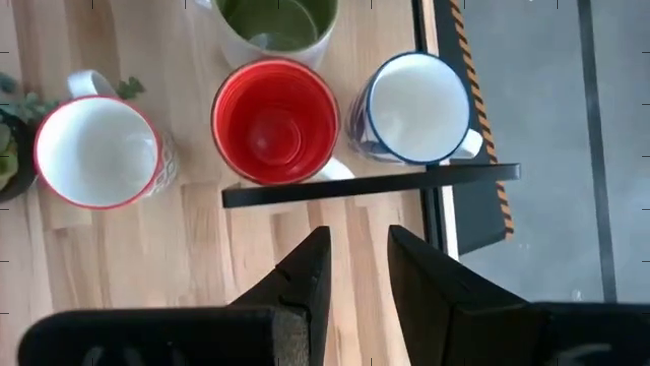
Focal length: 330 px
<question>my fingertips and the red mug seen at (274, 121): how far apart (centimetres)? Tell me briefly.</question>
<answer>Around 23.0 centimetres, I'd say.</answer>
